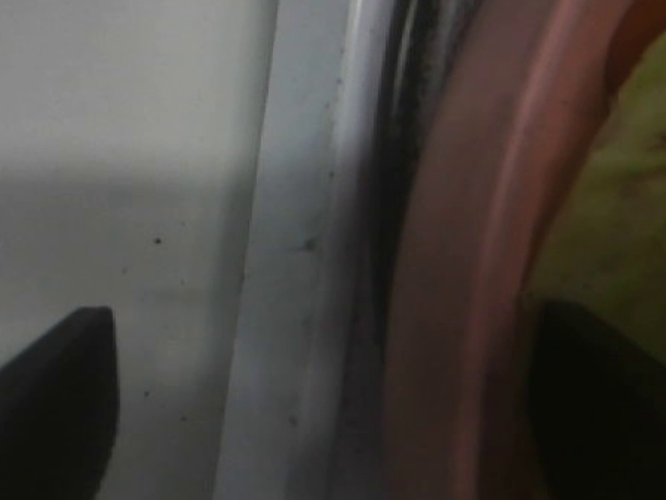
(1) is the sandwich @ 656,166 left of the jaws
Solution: No.
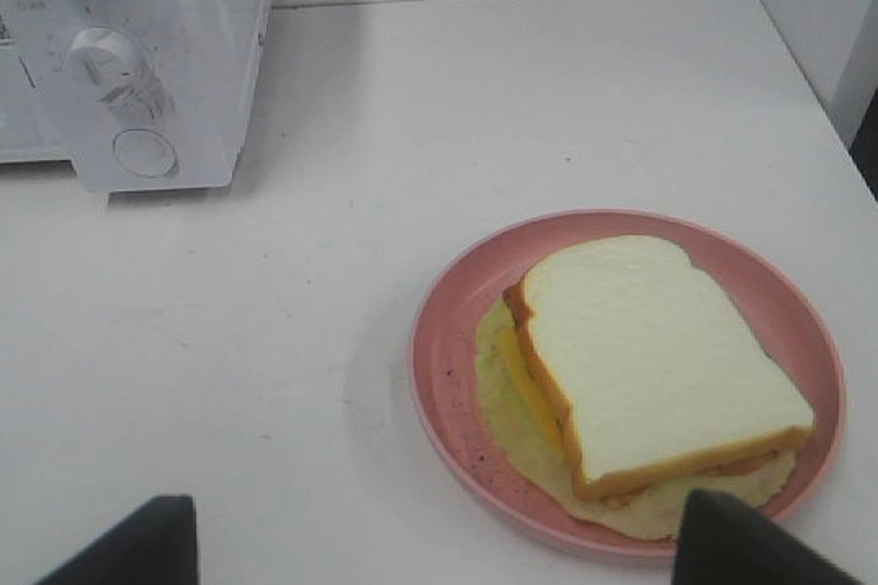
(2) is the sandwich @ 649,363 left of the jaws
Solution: No.
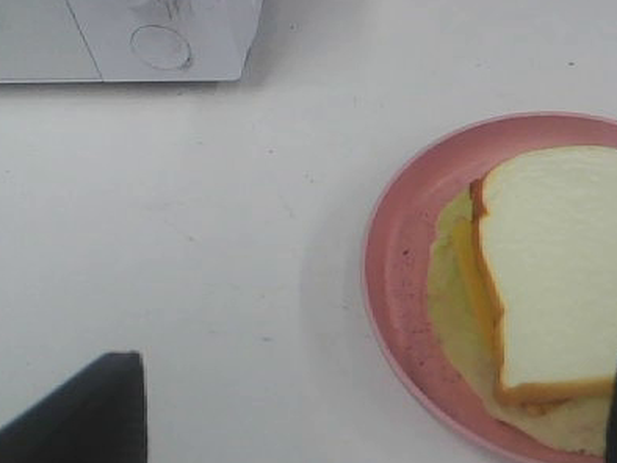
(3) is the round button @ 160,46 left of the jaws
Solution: Yes.
